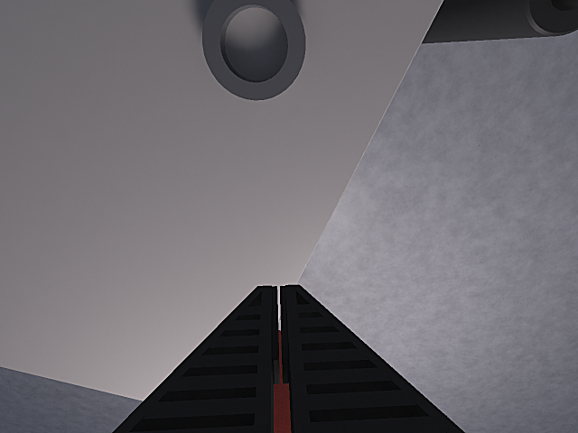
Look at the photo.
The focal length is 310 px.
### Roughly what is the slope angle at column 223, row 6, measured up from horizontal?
0°

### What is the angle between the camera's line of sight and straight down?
28°

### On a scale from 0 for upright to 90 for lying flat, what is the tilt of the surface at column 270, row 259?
90°

